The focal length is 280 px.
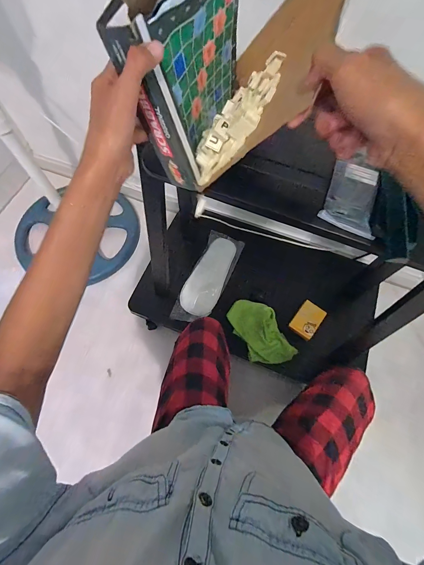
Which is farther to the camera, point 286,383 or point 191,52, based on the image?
point 286,383

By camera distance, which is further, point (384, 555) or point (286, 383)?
point (286, 383)

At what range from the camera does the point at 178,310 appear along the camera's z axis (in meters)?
0.811

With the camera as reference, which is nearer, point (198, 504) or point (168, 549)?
point (168, 549)

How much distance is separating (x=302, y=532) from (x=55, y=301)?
0.922 feet

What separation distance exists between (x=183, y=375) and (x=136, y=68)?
0.545 metres

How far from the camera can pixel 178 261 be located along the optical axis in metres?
0.865

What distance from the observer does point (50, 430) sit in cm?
72.7

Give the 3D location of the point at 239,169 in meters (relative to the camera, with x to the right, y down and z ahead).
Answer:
(0.041, -0.174, 0.431)

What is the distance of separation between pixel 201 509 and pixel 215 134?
38.4 centimetres

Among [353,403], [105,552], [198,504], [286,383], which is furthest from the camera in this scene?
[286,383]

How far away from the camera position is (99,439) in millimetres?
743

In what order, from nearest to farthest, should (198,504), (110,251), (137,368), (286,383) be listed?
1. (198,504)
2. (286,383)
3. (137,368)
4. (110,251)

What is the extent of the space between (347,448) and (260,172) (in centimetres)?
55.2

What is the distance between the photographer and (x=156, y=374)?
0.836 m

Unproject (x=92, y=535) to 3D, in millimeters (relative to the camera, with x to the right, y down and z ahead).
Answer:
(-88, 186, 208)

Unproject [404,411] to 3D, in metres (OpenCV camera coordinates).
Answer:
(0.546, 0.365, 0.811)

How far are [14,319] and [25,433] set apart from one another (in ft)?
0.333

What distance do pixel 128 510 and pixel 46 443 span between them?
63.6 cm

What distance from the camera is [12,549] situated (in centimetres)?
20.1

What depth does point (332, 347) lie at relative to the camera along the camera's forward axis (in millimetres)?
732

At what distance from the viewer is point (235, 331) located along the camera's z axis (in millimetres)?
792

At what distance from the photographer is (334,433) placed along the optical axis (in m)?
0.562
